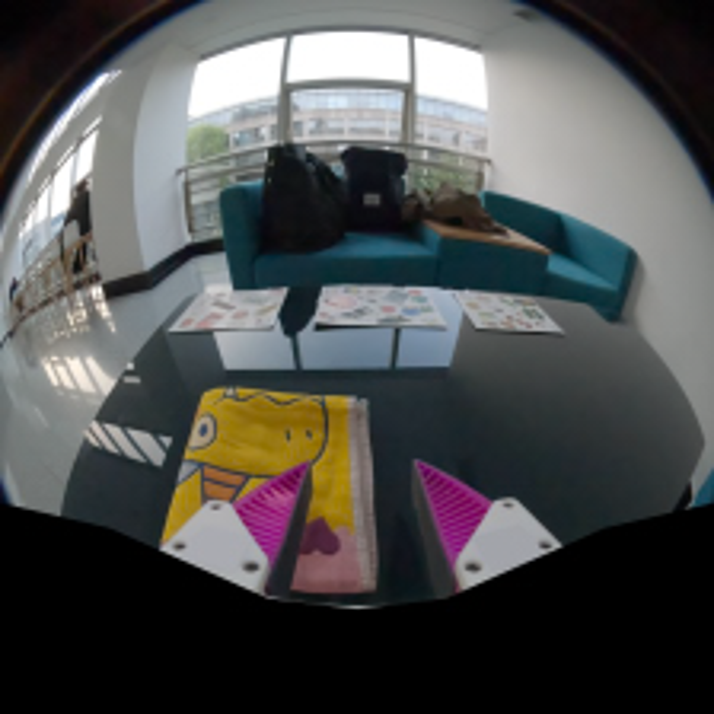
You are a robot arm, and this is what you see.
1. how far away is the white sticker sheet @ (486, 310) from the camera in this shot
48.0 cm
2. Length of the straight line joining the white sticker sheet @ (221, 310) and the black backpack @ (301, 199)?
48.2 cm
